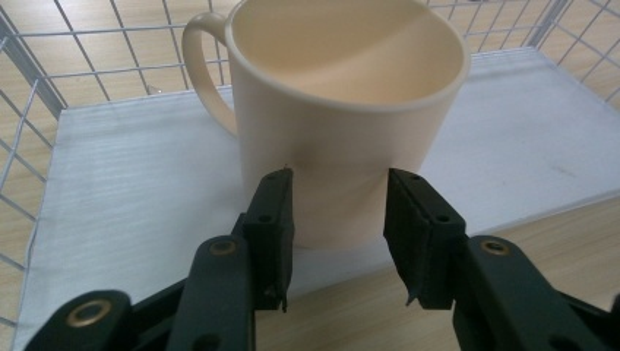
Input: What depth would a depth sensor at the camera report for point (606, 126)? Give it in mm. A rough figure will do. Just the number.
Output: 240
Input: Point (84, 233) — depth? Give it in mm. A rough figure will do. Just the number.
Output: 153
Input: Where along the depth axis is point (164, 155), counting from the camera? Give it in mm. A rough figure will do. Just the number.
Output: 186
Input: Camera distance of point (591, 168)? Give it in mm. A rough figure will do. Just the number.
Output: 210
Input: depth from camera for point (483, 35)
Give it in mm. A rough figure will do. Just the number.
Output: 328
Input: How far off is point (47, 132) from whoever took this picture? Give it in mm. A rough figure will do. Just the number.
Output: 202
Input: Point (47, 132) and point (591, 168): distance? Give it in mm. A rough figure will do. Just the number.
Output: 358
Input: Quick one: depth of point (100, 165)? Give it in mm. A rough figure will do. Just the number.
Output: 178
